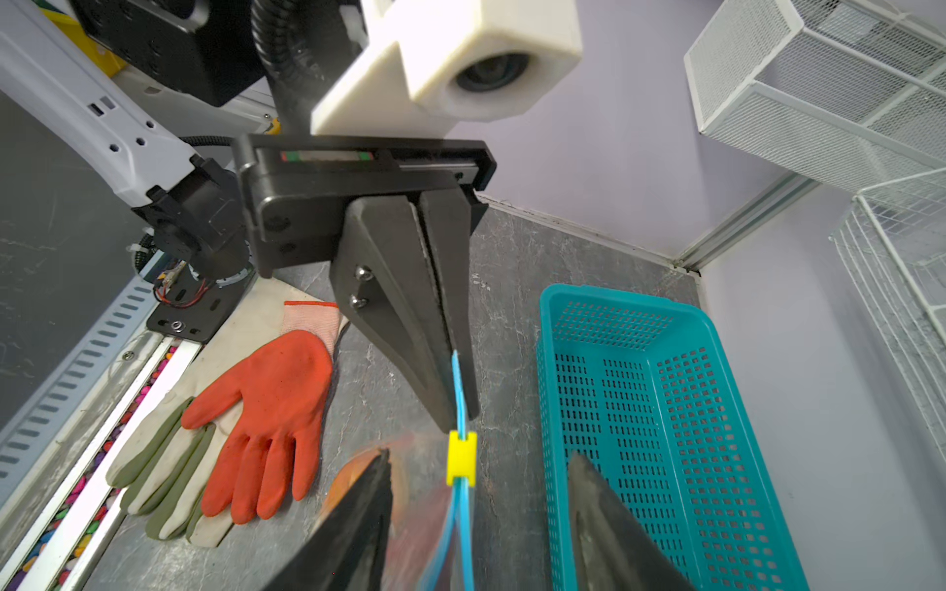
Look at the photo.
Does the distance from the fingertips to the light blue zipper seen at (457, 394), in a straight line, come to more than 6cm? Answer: Nope
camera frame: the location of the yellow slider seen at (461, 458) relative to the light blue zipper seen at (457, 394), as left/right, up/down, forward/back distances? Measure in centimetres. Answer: 0.2cm right; 1.5cm down; 1.1cm back
